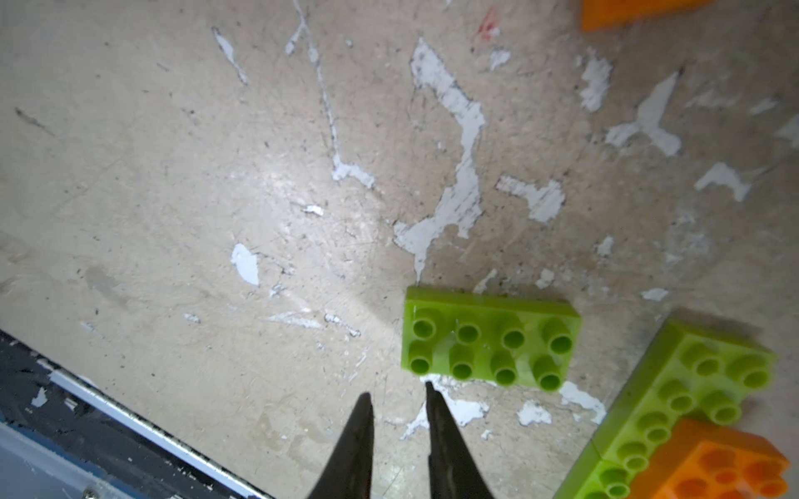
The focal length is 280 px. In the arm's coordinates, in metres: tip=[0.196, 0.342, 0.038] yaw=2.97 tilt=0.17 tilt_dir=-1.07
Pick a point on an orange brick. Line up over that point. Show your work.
Orange brick: at (714, 461)
Spot straight below the gripper: (404, 369)
Gap right in the picture ≈ 0.113 m
Gap up in the picture ≈ -0.021 m
Picture right, in the arm's axes = (cos(yaw), sin(yaw)) = (cos(2.97), sin(2.97)) = (-0.985, 0.171)
Picture up, in the arm's axes = (-sin(yaw), cos(yaw)) = (-0.171, -0.985)
Move = gap right × picture right + gap up × picture up = 0.113 × (-0.985, 0.171) + (-0.021) × (-0.171, -0.985) = (-0.108, 0.040) m
New position = tip + move = (0.196, 0.342) + (-0.108, 0.040) = (0.088, 0.382) m
Length of the move = √((-0.108)² + 0.040²) = 0.115 m
Lined up already (within 0.02 m)? 0.115 ≥ 0.02, so no
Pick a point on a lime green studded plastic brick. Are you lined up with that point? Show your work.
Lime green studded plastic brick: at (503, 340)
Spot straight below the gripper: (404, 369)
Gap right in the picture ≈ 0.036 m
Gap up in the picture ≈ 0.017 m
Picture right, in the arm's axes = (cos(yaw), sin(yaw)) = (cos(2.97), sin(2.97)) = (-0.985, 0.171)
Picture up, in the arm's axes = (-sin(yaw), cos(yaw)) = (-0.171, -0.985)
Move = gap right × picture right + gap up × picture up = 0.036 × (-0.985, 0.171) + 0.017 × (-0.171, -0.985) = (-0.038, -0.011) m
New position = tip + move = (0.196, 0.342) + (-0.038, -0.011) = (0.158, 0.331) m
Length of the move = √((-0.038)² + (-0.011)²) = 0.040 m
Lined up (within 0.02 m)? 0.040 ≥ 0.02, so no
